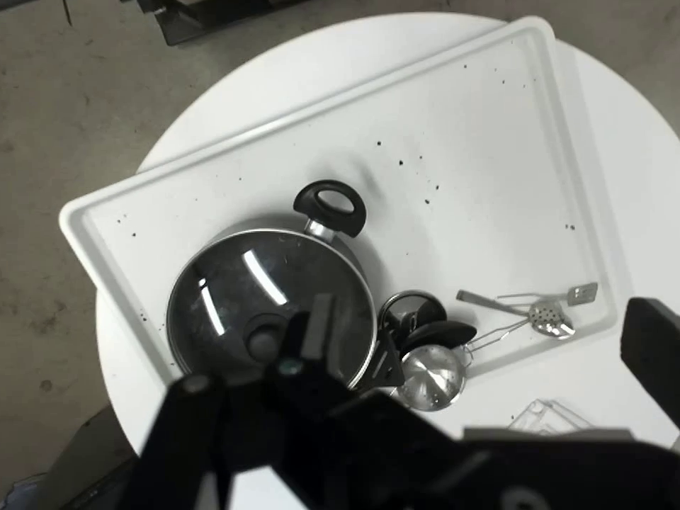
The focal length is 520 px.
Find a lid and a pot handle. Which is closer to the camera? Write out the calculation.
Lid: pixel (239, 297), depth ≈ 64.9 cm
Pot handle: pixel (309, 202), depth ≈ 58.1 cm
Comparison: 58.1 < 64.9
Closer: pot handle
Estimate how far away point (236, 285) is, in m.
0.64
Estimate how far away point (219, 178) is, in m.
0.68
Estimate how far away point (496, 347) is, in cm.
74.2
